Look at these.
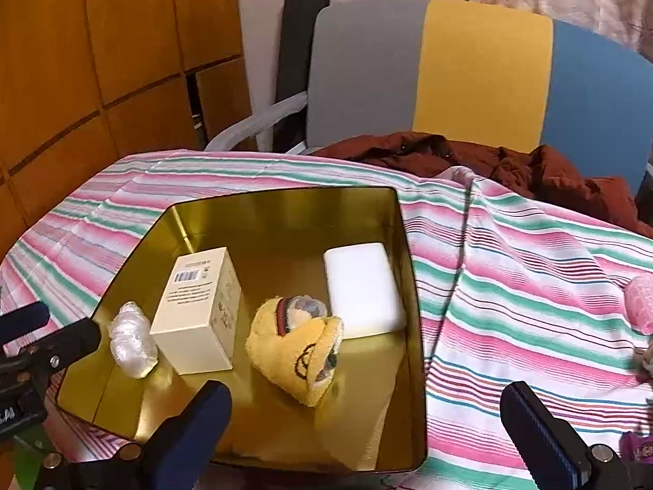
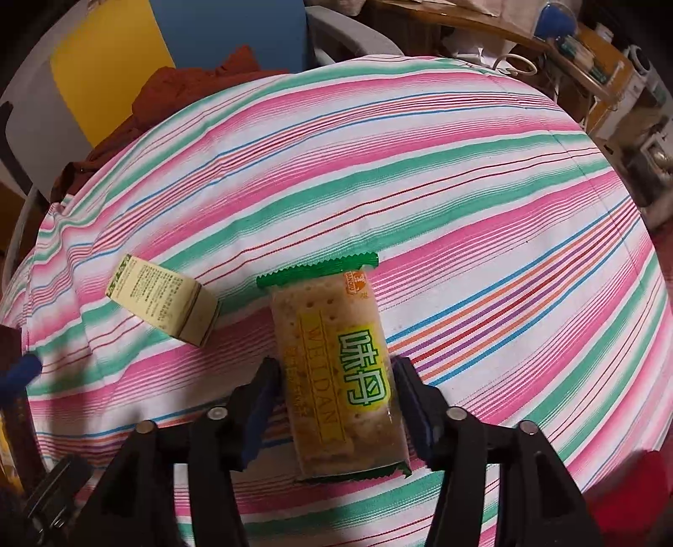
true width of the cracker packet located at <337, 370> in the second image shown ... 4.5 cm
